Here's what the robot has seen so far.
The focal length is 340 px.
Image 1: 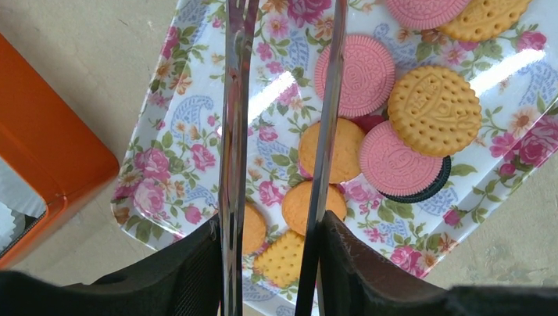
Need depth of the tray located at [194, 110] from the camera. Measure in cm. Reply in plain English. It's roughly 22.3 cm from the lens.
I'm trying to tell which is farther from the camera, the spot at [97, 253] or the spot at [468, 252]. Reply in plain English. The spot at [97, 253] is more distant.
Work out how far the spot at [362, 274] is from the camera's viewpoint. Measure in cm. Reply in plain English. The depth is 7.9 cm.
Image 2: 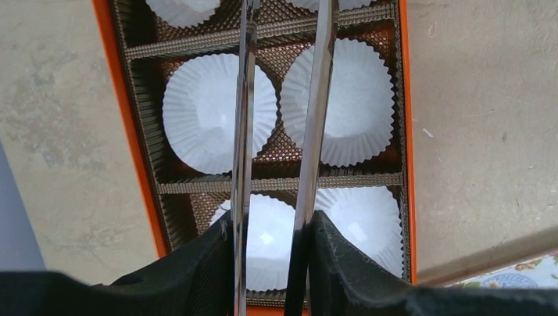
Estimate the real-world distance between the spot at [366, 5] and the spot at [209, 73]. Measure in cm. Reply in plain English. approx 12.6 cm
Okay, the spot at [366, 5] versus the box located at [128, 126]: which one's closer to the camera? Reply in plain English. the spot at [366, 5]
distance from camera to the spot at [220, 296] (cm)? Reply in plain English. Depth: 9.7 cm.
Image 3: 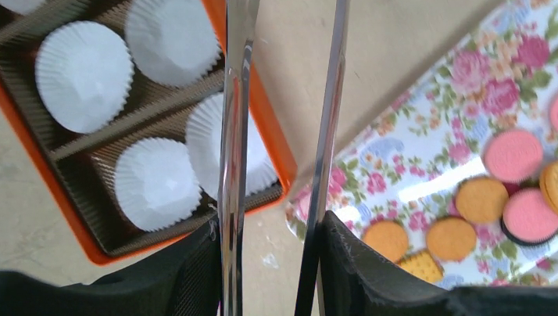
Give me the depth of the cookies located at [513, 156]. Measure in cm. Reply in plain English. Estimated at 26.8 cm.
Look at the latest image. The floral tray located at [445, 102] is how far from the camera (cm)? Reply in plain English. Roughly 27.5 cm from the viewpoint.
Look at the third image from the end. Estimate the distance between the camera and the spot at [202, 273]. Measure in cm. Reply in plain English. I'd say 9.3 cm.
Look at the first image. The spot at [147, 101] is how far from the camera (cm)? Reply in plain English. About 21.4 cm.
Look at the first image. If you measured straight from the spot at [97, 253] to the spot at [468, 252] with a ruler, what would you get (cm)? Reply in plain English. Straight line: 30.2 cm.
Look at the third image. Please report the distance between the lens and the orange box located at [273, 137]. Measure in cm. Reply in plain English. About 26.4 cm from the camera.
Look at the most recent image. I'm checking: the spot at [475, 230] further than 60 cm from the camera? no
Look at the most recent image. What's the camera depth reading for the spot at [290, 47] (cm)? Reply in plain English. About 29.0 cm.
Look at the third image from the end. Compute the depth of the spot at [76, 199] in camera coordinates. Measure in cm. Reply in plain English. 22.6 cm.
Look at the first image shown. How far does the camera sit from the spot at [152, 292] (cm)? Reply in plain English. That's 6.2 cm.
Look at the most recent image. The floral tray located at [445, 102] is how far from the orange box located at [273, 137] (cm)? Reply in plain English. It's about 14.8 cm.
